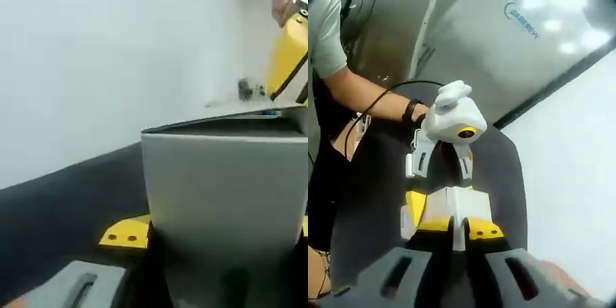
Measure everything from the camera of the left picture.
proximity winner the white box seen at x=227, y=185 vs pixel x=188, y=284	white box seen at x=227, y=185
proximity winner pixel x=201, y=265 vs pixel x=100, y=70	pixel x=201, y=265
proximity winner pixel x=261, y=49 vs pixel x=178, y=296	pixel x=178, y=296
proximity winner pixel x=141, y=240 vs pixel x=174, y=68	pixel x=141, y=240
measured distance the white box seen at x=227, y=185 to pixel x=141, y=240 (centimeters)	5.0
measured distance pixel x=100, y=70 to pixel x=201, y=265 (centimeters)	66.4
